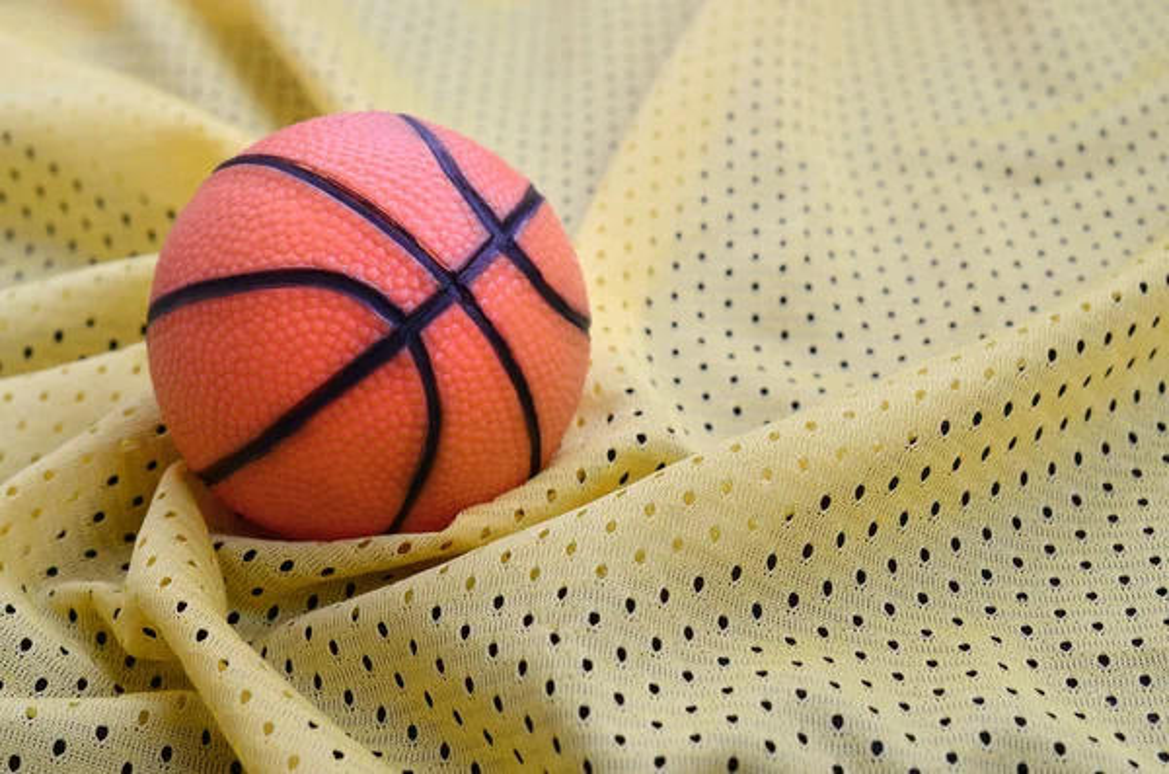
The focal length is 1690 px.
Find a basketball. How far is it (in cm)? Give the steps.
Position in the image: (365, 328)
Opposite edges: (150, 375), (583, 281)
Size in pixels = sqrt((583 - 150)**2 + (375 - 281)**2) = 443 px
Physical size ~ 6.0 cm
Depth = focal length * physical size / size in pixels = 1690 * 6.0 / 443 = 22.9 cm
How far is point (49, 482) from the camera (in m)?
0.25
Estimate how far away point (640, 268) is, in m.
0.30
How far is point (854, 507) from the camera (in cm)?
24.1
